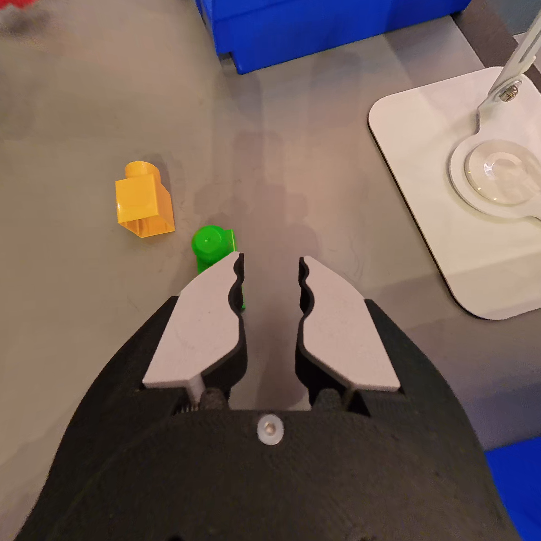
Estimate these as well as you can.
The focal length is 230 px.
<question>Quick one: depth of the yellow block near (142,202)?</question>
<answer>Its depth is about 6.9 inches.</answer>
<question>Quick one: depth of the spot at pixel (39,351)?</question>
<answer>Its depth is about 7.2 inches.</answer>
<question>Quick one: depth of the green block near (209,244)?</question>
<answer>Its depth is about 6.2 inches.</answer>
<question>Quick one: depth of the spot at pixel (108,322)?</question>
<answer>Its depth is about 7.4 inches.</answer>
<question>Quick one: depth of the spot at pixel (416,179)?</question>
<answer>Its depth is about 8.1 inches.</answer>
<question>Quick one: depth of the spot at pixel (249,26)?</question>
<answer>Its depth is about 7.9 inches.</answer>
